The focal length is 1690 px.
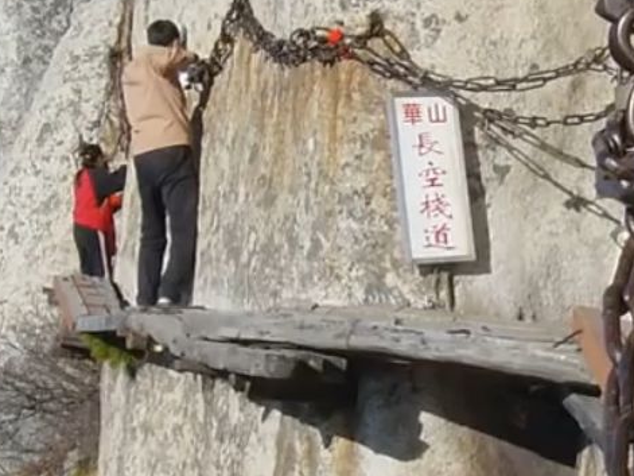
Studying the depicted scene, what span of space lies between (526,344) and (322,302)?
1.65m

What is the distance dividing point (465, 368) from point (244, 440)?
1709mm

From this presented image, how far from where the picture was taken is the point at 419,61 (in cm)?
707

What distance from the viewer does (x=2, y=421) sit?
1528 cm

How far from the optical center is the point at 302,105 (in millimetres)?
7491

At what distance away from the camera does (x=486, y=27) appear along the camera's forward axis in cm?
702

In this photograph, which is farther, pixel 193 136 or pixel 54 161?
pixel 54 161

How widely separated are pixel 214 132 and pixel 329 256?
1.73 m

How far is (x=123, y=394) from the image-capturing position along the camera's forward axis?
31.5 feet

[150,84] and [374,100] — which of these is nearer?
[374,100]

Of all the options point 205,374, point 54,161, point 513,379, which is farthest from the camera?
point 54,161

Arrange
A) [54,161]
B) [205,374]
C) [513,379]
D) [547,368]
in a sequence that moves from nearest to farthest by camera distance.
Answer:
[547,368] < [513,379] < [205,374] < [54,161]

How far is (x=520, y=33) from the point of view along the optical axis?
701cm

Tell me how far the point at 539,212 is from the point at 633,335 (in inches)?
199

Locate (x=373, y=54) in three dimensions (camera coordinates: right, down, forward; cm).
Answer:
(24, -77, 712)

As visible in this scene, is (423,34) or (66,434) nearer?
(423,34)

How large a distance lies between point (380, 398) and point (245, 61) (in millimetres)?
2091

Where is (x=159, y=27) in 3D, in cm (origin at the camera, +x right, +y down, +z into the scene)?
(-80, -107, 862)

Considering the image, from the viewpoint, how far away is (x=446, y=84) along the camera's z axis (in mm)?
6879

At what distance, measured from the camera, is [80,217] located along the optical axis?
1068cm

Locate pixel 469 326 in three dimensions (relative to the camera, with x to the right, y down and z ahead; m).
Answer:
(0.56, 0.32, 6.18)

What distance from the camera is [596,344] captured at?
2757 millimetres

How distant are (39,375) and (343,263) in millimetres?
8340
